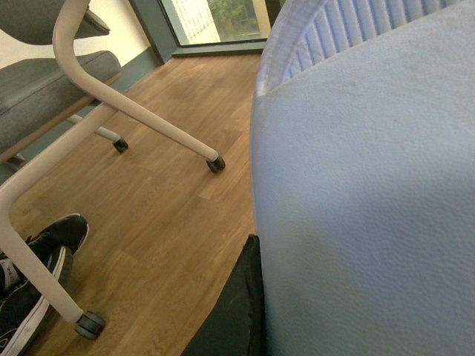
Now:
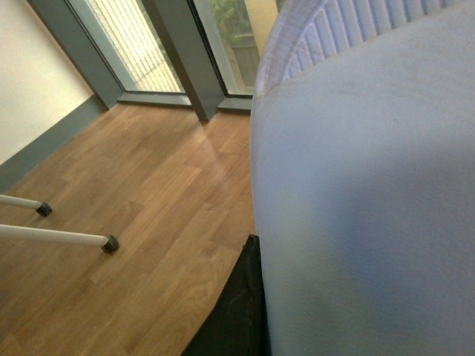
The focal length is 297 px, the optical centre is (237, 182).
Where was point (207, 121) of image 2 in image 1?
hidden
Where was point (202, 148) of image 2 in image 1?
hidden
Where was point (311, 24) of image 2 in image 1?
moved
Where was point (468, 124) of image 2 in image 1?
moved
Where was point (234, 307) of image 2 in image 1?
on the gripper
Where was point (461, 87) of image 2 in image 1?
moved
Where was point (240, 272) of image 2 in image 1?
on the gripper
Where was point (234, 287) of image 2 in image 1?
on the gripper
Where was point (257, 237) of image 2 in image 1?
on the gripper
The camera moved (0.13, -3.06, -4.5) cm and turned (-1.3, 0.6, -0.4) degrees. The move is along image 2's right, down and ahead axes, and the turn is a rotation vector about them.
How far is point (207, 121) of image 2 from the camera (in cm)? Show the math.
Same point in image 1: hidden, so can't triangulate
Depth by eye ≈ 135.1 cm
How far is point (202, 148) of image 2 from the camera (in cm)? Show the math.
Same point in image 1: hidden, so can't triangulate
Depth by eye ≈ 119.5 cm
